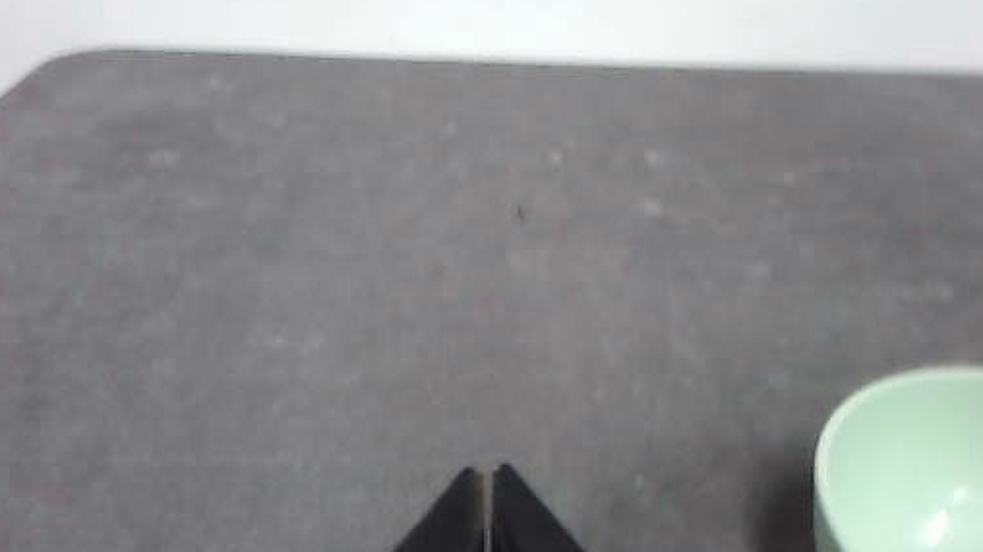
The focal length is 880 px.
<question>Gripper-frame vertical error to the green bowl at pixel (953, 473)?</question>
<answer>down 8.4 cm</answer>
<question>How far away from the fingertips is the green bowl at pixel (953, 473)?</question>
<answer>21.7 cm</answer>
